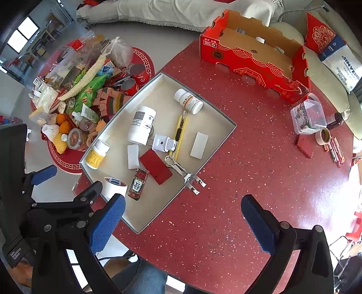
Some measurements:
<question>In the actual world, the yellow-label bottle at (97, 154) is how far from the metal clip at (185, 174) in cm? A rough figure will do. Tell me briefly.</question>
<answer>My estimate is 19 cm.</answer>
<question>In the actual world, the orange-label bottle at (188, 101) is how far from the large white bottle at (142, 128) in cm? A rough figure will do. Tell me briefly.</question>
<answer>My estimate is 10 cm.</answer>
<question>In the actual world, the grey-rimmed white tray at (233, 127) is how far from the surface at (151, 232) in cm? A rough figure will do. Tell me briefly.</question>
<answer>My estimate is 28 cm.</answer>
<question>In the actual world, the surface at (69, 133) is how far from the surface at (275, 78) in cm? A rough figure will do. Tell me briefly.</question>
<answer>My estimate is 71 cm.</answer>
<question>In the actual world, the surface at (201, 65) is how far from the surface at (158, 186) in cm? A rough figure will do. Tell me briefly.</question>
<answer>My estimate is 32 cm.</answer>
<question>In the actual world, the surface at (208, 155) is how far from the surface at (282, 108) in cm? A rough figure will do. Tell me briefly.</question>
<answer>My estimate is 25 cm.</answer>
